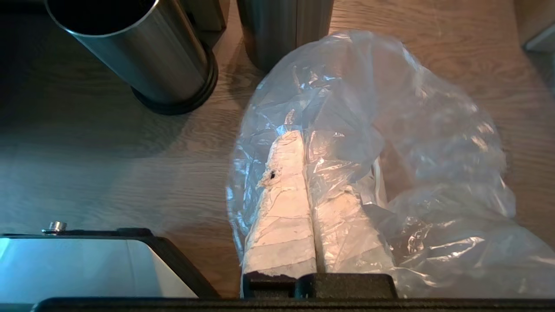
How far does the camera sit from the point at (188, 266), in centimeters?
The depth is 45.3 centimeters.

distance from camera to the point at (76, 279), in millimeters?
It's about 408 millimeters away.

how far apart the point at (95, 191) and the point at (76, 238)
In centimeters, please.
Roughly 31.8 centimeters.

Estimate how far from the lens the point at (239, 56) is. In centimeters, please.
It's 76.0 centimeters away.

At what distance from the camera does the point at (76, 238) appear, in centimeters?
41.9 centimeters.

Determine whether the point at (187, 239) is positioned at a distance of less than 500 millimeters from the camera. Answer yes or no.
no

